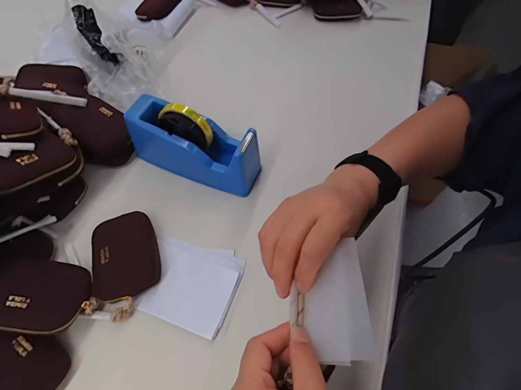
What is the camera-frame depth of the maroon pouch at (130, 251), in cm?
39.8
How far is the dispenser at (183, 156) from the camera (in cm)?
45.5
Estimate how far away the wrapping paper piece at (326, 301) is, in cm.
23.1
